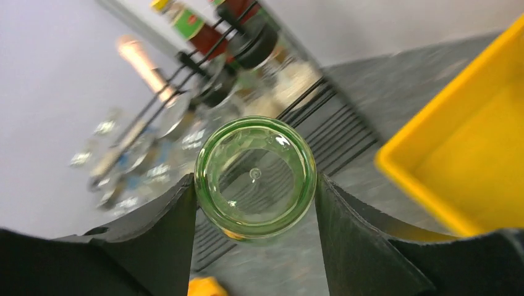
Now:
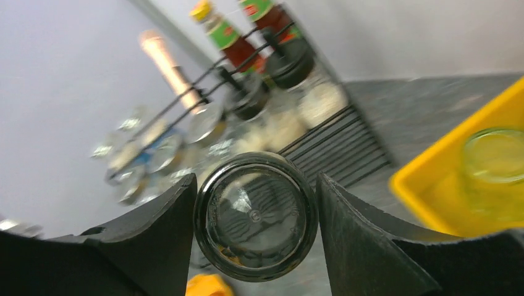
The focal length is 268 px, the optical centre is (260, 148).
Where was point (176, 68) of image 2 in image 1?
[155, 69]
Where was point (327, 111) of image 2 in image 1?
[300, 89]
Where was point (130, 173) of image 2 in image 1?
[109, 178]
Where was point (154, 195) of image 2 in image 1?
[137, 197]
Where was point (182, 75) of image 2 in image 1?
[161, 75]
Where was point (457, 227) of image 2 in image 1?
[453, 201]
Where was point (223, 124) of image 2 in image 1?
[193, 114]
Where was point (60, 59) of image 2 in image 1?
[37, 72]
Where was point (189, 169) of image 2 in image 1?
[166, 166]
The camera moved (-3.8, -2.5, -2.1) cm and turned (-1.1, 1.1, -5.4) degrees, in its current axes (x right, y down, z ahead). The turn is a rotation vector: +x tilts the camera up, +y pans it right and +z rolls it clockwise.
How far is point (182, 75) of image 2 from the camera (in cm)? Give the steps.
Match in image 1: (161, 75)
Lens distortion: small
Corrected for the turn = (161, 75) rotated by (1.1, -1.1, 5.4) degrees = (162, 60)
Shift in x = 162 − 182 = -20 px
Pixels from centre = 162 − 260 = -98 px
Depth = (focal length × move right − pixels from centre × move ahead) / shift = (268 × (-3.8) − (-98) × (-2.1)) / (-20) = (-1018.4 − 205.8) / (-20) = -1224.2 / (-20) = 61.2 cm
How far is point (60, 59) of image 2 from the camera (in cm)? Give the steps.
Match in image 1: (37, 72)
Lens distortion: small
Corrected for the turn = (37, 72) rotated by (1.1, -1.1, 5.4) degrees = (35, 44)
Shift in x = 35 − 60 = -25 px
Pixels from centre = 35 − 260 = -225 px
Depth = (focal length × move right − pixels from centre × move ahead) / shift = (268 × (-3.8) − (-225) × (-2.1)) / (-25) = (-1018.4 − 472.5) / (-25) = -1490.9 / (-25) = 59.6 cm
